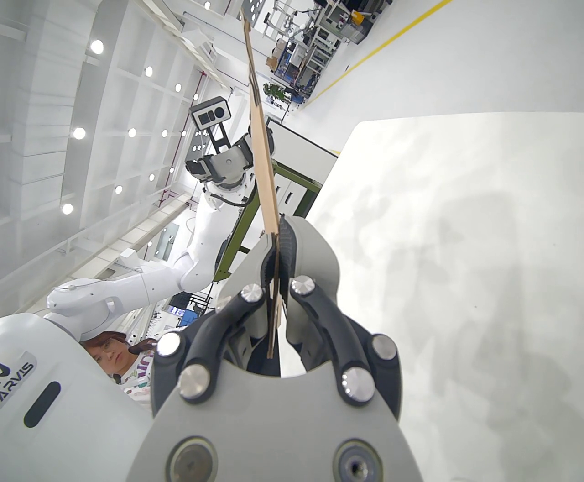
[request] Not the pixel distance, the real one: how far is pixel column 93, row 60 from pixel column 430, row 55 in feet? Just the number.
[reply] 16.5
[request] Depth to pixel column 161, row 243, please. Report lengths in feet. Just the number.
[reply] 19.3
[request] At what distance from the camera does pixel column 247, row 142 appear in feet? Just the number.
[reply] 1.1
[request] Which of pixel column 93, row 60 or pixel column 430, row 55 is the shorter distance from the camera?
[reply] pixel column 430, row 55
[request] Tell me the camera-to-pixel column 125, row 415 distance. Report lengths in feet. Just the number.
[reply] 1.2
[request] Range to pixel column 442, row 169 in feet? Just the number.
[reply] 0.9
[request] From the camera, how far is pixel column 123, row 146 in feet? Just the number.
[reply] 15.3
